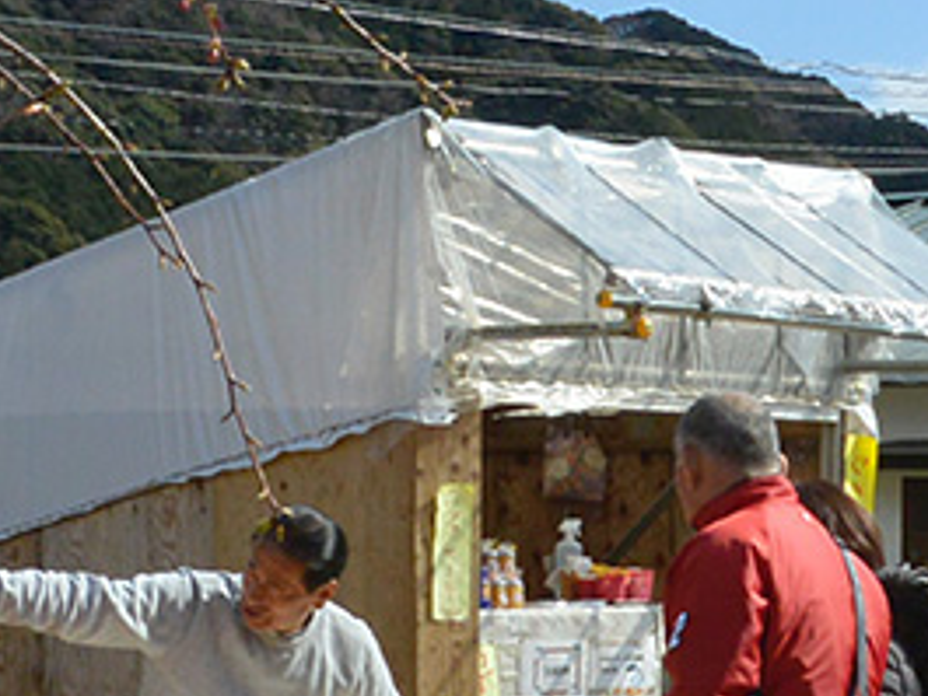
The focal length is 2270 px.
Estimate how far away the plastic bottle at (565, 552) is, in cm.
1048.4
